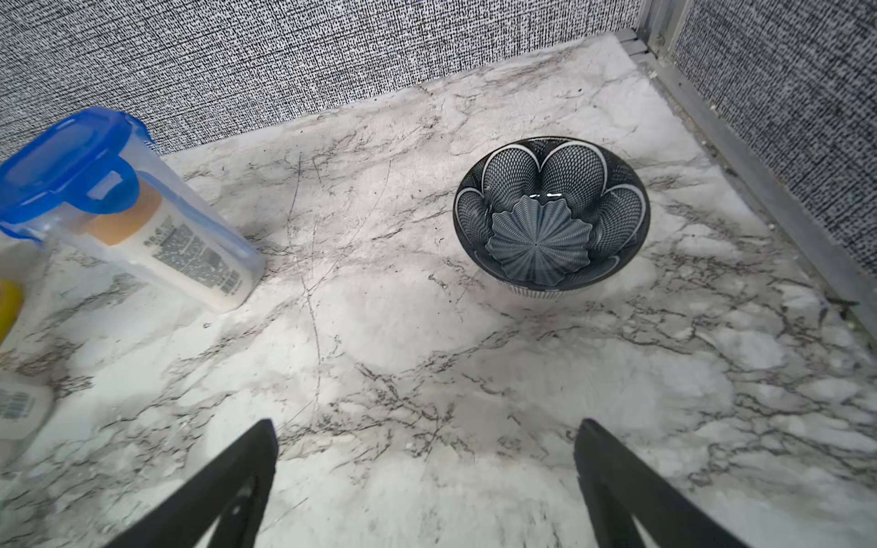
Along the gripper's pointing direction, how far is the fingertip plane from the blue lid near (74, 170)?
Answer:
10.3 cm
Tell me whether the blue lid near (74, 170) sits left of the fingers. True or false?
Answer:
true
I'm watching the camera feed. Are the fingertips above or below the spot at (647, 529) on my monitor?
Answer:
above
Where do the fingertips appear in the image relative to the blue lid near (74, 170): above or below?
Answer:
below
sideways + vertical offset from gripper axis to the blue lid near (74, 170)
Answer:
left: 19.0 cm / up: 5.7 cm
